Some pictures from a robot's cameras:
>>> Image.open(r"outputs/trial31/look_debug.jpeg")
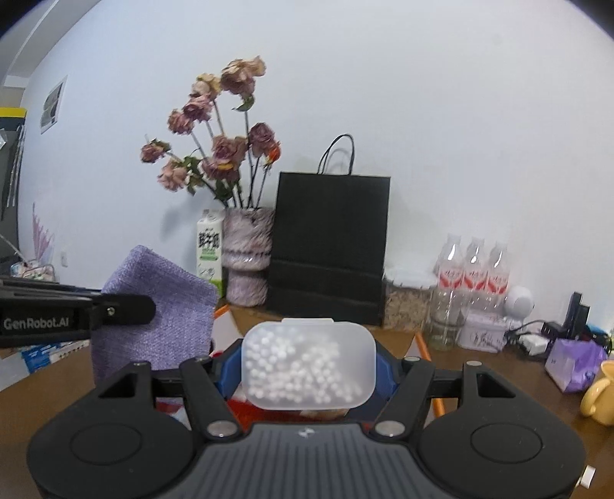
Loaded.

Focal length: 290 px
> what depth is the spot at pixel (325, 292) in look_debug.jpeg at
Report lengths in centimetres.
roughly 61.8 centimetres
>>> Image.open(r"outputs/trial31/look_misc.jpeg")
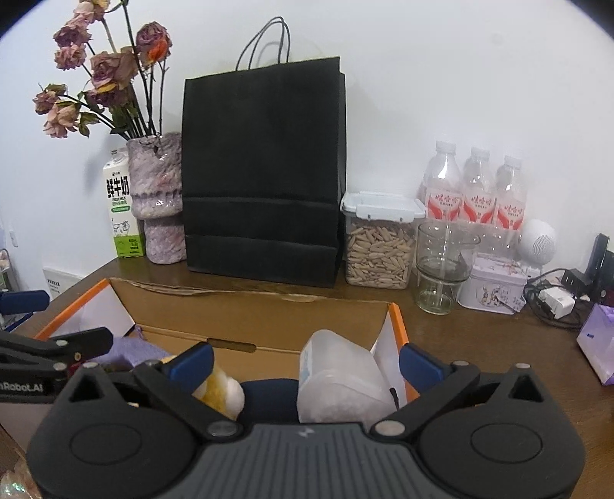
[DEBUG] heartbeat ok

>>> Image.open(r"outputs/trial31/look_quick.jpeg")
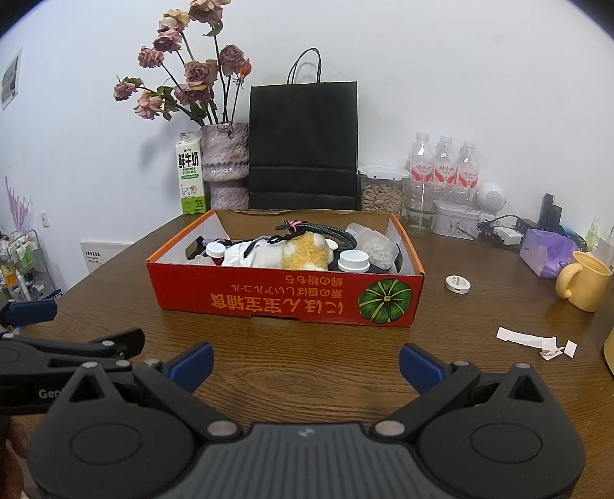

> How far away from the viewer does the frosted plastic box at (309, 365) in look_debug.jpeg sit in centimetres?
roughly 11.2 centimetres
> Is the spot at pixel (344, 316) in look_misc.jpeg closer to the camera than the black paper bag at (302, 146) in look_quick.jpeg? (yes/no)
yes
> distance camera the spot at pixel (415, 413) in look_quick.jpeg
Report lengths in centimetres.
roughly 6.1 centimetres
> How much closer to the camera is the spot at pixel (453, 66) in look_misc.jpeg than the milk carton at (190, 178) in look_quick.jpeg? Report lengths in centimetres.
36.9 centimetres
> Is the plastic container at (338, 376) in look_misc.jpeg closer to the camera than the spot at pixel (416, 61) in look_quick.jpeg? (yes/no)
yes
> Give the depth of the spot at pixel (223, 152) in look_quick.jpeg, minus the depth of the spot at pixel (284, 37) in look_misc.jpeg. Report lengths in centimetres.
25.6 centimetres
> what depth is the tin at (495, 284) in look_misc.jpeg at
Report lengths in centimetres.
roughly 34.0 centimetres
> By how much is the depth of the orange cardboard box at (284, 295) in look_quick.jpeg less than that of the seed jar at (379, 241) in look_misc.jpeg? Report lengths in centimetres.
7.4 centimetres
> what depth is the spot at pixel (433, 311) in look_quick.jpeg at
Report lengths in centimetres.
roughly 34.6 centimetres
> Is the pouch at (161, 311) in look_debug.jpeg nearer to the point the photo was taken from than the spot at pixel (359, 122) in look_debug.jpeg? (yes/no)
yes
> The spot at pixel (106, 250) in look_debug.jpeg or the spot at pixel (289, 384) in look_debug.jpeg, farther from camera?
the spot at pixel (106, 250) in look_debug.jpeg
